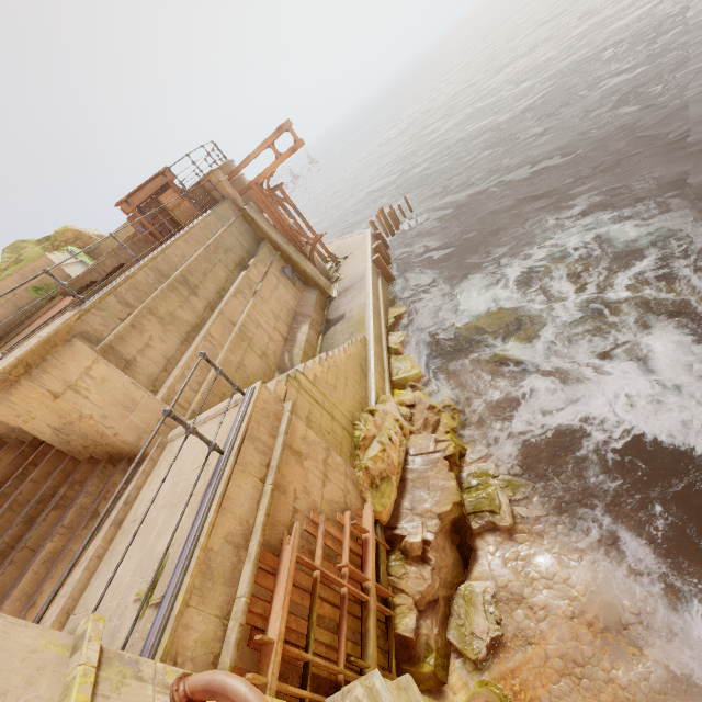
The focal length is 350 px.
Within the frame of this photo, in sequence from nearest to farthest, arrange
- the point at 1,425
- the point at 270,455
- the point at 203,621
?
the point at 203,621 < the point at 270,455 < the point at 1,425

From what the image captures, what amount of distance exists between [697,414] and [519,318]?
5151 millimetres

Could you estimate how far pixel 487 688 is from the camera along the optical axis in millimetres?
4941

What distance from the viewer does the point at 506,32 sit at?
71000 millimetres

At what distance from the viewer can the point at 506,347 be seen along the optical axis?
406 inches

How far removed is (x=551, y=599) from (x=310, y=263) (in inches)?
573

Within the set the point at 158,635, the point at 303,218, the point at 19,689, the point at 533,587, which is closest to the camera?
the point at 19,689

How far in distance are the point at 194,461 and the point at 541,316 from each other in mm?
10001

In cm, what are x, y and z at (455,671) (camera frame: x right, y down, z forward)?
(158, 483, 528)

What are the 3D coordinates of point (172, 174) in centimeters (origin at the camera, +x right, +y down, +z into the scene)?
(-666, -658, 1312)

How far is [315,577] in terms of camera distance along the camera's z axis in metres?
4.73

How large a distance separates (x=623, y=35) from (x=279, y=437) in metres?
38.3

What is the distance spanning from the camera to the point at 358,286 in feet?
51.1

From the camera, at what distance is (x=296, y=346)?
40.8ft

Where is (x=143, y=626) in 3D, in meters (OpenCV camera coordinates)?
(-1.98, 2.63, 3.35)

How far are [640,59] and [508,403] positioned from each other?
25915 millimetres

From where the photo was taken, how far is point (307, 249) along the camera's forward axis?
1762 centimetres

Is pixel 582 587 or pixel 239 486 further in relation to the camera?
pixel 582 587

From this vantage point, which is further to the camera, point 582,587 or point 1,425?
point 1,425

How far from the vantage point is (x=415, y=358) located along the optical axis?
12.0 metres

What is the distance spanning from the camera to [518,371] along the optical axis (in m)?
9.38

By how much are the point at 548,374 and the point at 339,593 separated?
700 centimetres

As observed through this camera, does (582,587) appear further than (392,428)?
No
